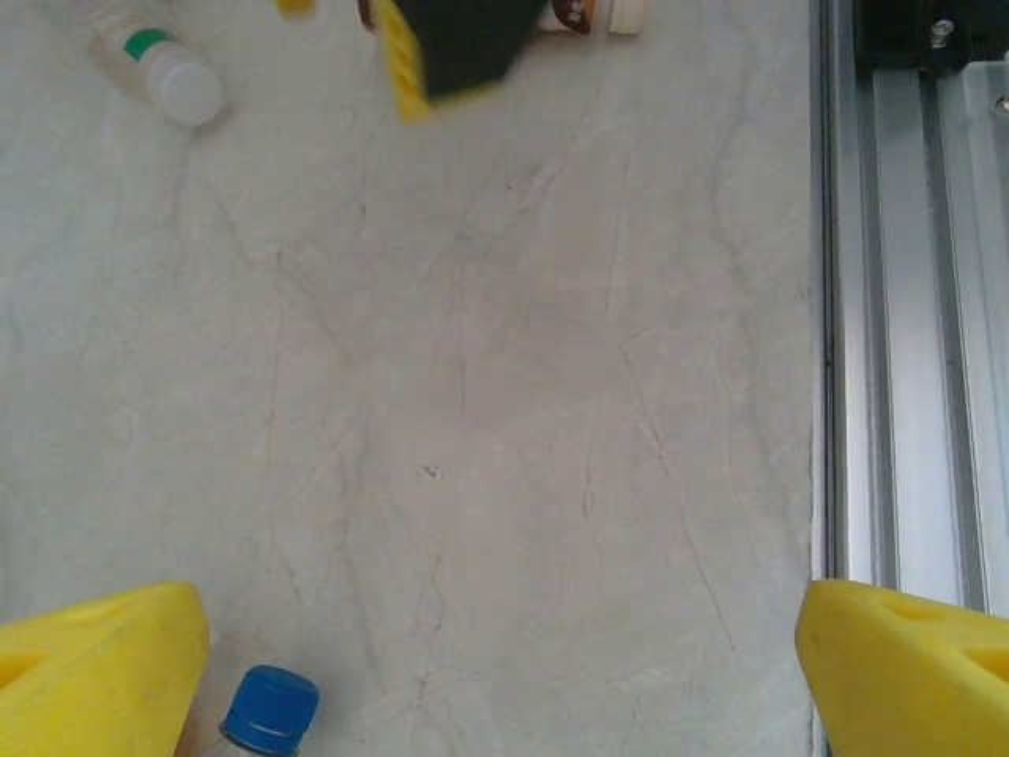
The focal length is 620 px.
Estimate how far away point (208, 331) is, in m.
0.337
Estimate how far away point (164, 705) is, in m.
0.083
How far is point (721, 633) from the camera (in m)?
0.243
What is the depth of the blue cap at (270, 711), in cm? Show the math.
Real size ≈ 2.8 cm
Endpoints: (235, 695), (306, 727)
Size in pixels = sqrt((306 - 235)^2 + (727 - 695)^2) = 78 px
Distance = focal length * real size / size in pixels = 620 * 2.8 / 78 = 22.3 cm
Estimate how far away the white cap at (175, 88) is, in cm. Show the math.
Real size ≈ 3.9 cm
Endpoints: (157, 107), (204, 60)
Size in pixels = sqrt((204 - 157)^2 + (107 - 60)^2) = 66 px
Distance = focal length * real size / size in pixels = 620 * 3.9 / 66 = 36.6 cm
